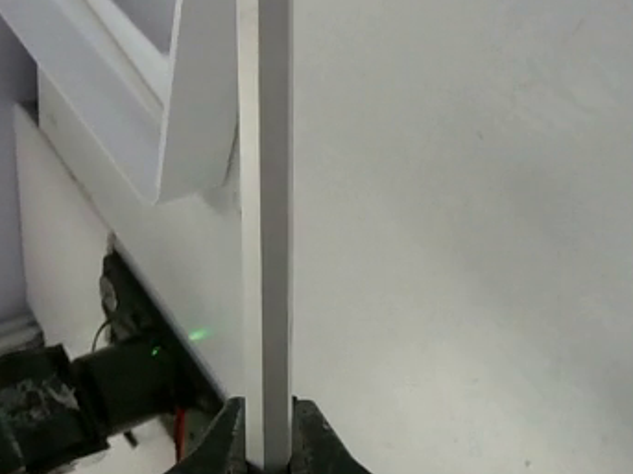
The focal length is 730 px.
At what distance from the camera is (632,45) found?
0.687 ft

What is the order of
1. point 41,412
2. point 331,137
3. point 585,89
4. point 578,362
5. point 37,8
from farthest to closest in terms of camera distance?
point 37,8, point 41,412, point 331,137, point 578,362, point 585,89

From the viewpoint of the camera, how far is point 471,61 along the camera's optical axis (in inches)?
9.96

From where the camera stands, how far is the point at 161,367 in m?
0.508

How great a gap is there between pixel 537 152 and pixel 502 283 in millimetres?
50

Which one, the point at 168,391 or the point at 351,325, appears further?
the point at 168,391

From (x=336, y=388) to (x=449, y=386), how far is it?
0.081 m

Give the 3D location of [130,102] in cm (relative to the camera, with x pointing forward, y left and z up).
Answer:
(45.2, 11.5, 8.3)

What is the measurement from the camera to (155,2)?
40.3cm

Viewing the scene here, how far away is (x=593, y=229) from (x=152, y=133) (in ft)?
0.921

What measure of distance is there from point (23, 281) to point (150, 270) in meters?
0.351

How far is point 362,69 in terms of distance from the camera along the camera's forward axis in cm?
29.5

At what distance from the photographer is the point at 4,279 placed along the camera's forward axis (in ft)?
2.552

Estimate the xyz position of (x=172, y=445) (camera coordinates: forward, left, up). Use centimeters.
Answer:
(56.5, 11.5, -16.7)

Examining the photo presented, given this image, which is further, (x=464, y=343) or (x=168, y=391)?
(x=168, y=391)

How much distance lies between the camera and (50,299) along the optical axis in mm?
735

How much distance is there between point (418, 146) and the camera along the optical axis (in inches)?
11.10
